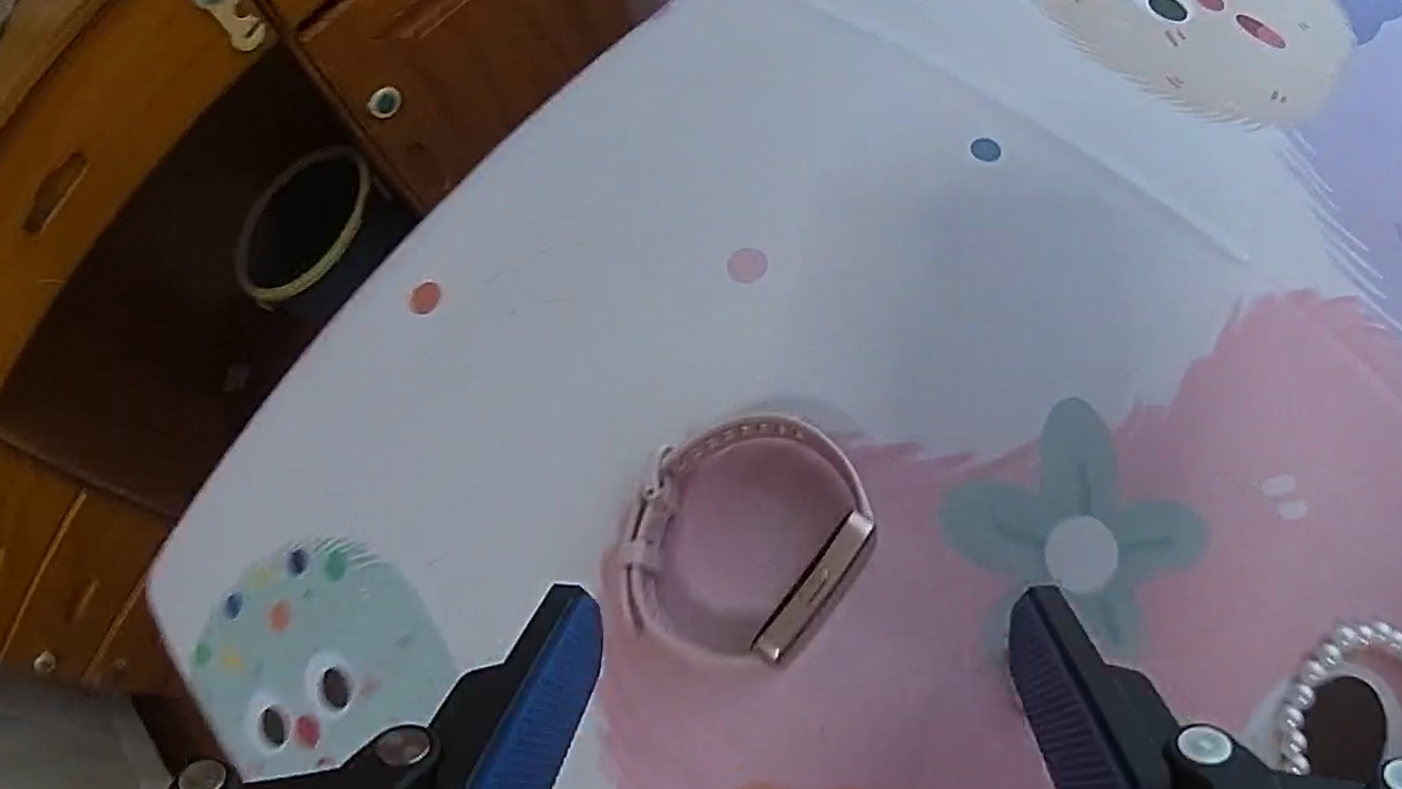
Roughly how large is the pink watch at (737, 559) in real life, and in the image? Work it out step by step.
Physical size ≈ 7.2 cm
Edge pixels: (696, 657), (797, 418)
Size in the image = √((797 − 696)² + (657 − 418)²) = 259 px
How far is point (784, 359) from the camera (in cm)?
22.1
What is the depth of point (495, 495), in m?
0.210
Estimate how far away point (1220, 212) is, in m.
0.231
